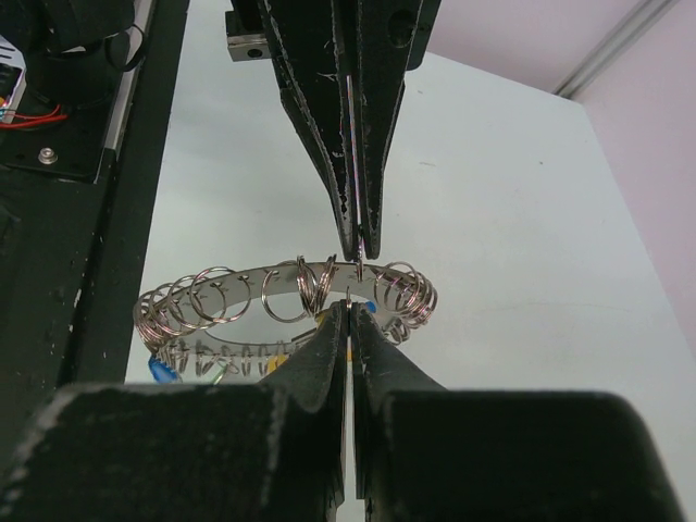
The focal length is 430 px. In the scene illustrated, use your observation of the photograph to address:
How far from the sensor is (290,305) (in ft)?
1.301

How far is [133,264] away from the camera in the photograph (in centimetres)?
35.9

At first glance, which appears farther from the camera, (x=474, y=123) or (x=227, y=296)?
(x=474, y=123)

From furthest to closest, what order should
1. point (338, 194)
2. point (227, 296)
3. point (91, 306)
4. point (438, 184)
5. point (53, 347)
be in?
point (438, 184)
point (91, 306)
point (53, 347)
point (227, 296)
point (338, 194)

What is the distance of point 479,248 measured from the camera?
0.526 metres

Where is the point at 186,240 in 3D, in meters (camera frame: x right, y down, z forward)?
(-0.151, -0.021, 0.385)

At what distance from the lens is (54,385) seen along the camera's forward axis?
0.298 metres

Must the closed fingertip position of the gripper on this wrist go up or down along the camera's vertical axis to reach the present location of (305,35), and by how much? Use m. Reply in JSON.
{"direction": "up", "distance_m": 0.084}

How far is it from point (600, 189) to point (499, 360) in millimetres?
411

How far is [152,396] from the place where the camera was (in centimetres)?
3.4

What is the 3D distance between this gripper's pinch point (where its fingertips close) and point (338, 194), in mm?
43

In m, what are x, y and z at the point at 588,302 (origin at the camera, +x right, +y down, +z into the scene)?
(0.311, 0.051, 0.557)

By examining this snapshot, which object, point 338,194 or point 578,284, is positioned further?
point 578,284

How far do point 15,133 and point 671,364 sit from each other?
30.99 inches

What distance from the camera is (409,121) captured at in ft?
1.928

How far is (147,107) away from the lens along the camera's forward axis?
1.434 ft

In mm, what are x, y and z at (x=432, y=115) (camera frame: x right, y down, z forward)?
(114, -213, 611)

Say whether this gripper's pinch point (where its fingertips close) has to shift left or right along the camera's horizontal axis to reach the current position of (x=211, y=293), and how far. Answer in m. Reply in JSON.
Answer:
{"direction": "left", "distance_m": 0.058}

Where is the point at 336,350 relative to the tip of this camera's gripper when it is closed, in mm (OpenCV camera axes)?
(-3, 3, -51)

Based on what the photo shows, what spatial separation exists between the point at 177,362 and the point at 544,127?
707 mm

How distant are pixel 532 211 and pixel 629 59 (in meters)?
0.376

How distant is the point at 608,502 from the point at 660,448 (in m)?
0.603

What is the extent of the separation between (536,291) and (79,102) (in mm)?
535

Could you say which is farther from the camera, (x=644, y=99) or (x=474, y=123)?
(x=644, y=99)

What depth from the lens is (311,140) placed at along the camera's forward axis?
160 millimetres

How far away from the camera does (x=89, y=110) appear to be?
15.82 inches

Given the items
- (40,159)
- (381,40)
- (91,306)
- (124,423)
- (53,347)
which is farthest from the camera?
(40,159)
